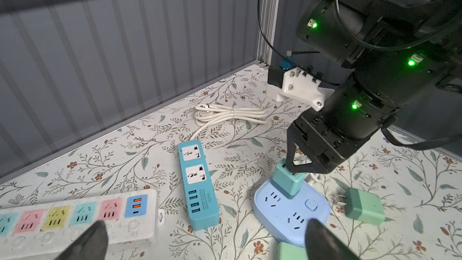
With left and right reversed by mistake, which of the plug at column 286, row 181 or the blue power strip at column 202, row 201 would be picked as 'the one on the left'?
the plug
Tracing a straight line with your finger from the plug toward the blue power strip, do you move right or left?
left
